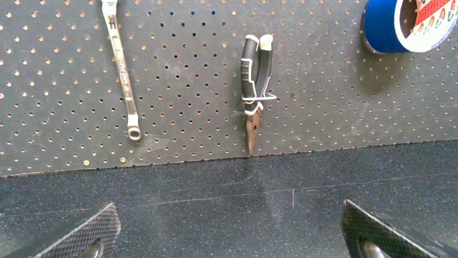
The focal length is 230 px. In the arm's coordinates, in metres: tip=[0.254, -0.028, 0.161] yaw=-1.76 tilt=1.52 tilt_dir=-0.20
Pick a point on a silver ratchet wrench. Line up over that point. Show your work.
Silver ratchet wrench: at (110, 11)
Where the gripper would land: below the image
Offset right in the image ≈ -0.140 m
Offset up in the image ≈ 0.212 m
Image right, in the arm's axes = (cos(yaw), sin(yaw)) = (cos(-1.76), sin(-1.76)) = (-0.188, -0.982)
Image up, in the arm's axes = (-sin(yaw), cos(yaw)) = (0.982, -0.188)
Move = offset right * image right + offset up * image up = -0.140 * (-0.188, -0.982) + 0.212 * (0.982, -0.188) = (0.235, 0.098) m
Target = tip + move = (0.254, -0.028) + (0.235, 0.098) = (0.489, 0.070) m
Length of the move = sqrt(0.235^2 + 0.098^2) = 0.255 m
Lined up already (within 0.02 m)? 0.255 >= 0.02, so no
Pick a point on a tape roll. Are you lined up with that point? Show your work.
Tape roll: at (409, 25)
Where the gripper would land: below the image
Offset right in the image ≈ 0.244 m
Offset up in the image ≈ 0.304 m
Image right, in the arm's axes = (cos(yaw), sin(yaw)) = (cos(-1.76), sin(-1.76)) = (-0.188, -0.982)
Image up, in the arm's axes = (-sin(yaw), cos(yaw)) = (0.982, -0.188)
Move = offset right * image right + offset up * image up = 0.244 * (-0.188, -0.982) + 0.304 * (0.982, -0.188) = (0.253, -0.297) m
Target = tip + move = (0.254, -0.028) + (0.253, -0.297) = (0.507, -0.325) m
Length of the move = sqrt(0.253^2 + (-0.297)^2) = 0.390 m
Lined up (within 0.02 m)? 0.390 >= 0.02, so no
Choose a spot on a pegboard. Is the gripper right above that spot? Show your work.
Pegboard: at (361, 99)
Where the gripper would land: below the image
Offset right in the image ≈ 0.199 m
Offset up in the image ≈ 0.283 m
Image right, in the arm's axes = (cos(yaw), sin(yaw)) = (cos(-1.76), sin(-1.76)) = (-0.188, -0.982)
Image up, in the arm's axes = (-sin(yaw), cos(yaw)) = (0.982, -0.188)
Move = offset right * image right + offset up * image up = 0.199 * (-0.188, -0.982) + 0.283 * (0.982, -0.188) = (0.240, -0.249) m
Target = tip + move = (0.254, -0.028) + (0.240, -0.249) = (0.494, -0.277) m
Length of the move = sqrt(0.240^2 + (-0.249)^2) = 0.346 m
Lined up (within 0.02 m)? 0.346 >= 0.02, so no
